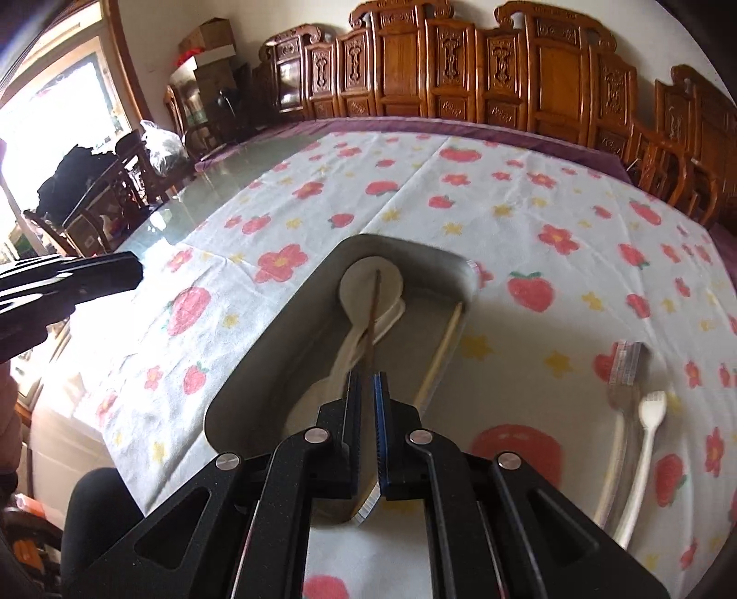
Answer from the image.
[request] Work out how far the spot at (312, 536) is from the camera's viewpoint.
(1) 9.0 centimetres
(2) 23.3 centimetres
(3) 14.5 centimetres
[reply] (3)
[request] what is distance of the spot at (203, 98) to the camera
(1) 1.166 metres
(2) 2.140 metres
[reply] (1)
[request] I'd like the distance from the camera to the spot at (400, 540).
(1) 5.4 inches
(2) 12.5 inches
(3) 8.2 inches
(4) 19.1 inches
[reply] (1)
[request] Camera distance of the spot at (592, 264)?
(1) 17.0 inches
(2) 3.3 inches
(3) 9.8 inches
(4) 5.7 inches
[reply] (3)
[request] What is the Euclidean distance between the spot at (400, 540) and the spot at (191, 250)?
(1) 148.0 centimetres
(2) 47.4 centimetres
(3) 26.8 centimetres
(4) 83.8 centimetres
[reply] (2)
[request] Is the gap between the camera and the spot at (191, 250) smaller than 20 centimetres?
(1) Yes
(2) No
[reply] (2)
